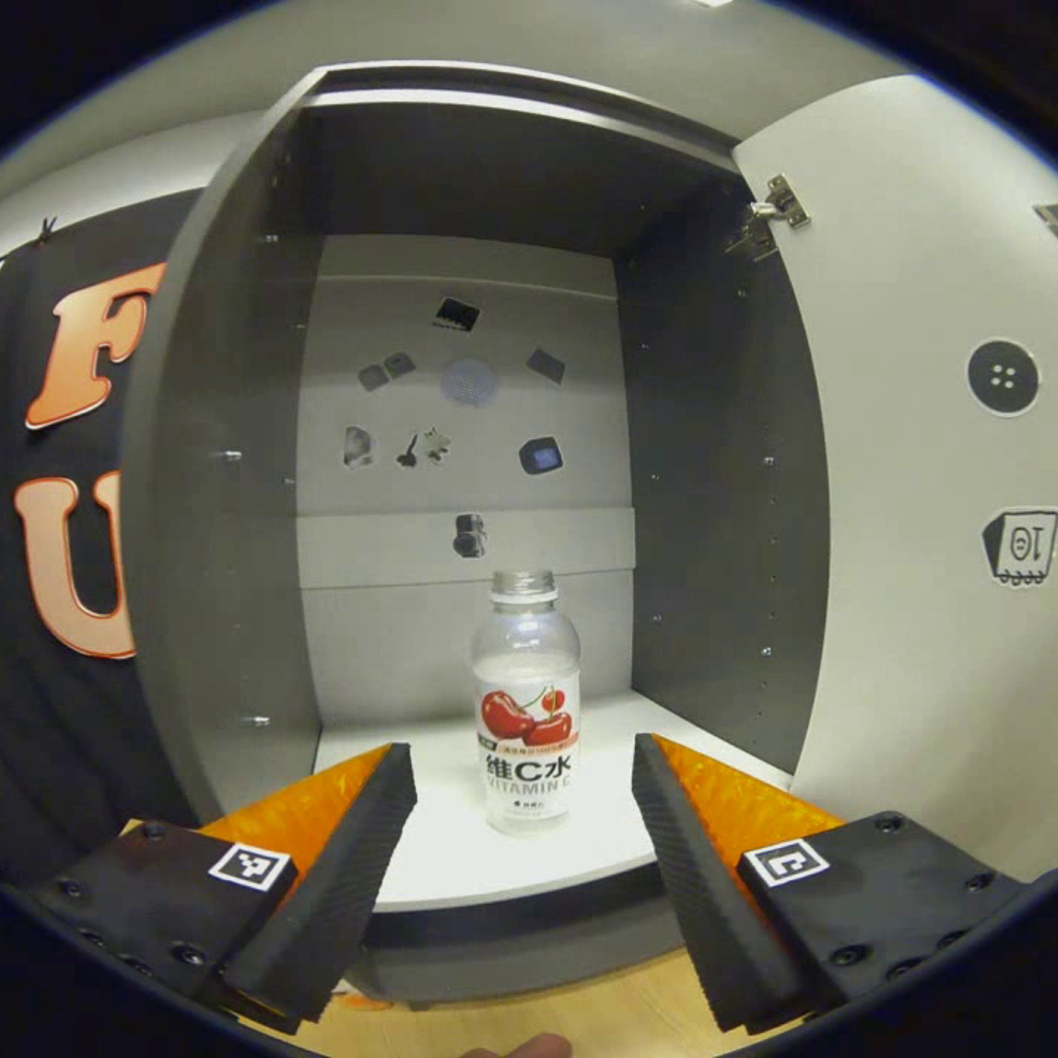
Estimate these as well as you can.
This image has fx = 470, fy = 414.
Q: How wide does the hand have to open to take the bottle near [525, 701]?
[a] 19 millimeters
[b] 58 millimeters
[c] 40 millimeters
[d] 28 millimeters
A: b
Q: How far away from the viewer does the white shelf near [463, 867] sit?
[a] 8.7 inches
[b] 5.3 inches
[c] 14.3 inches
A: a
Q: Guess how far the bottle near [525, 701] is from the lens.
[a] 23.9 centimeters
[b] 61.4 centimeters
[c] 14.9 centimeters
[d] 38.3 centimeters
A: a
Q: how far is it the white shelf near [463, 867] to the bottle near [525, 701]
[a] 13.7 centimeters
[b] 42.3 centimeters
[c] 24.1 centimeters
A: a
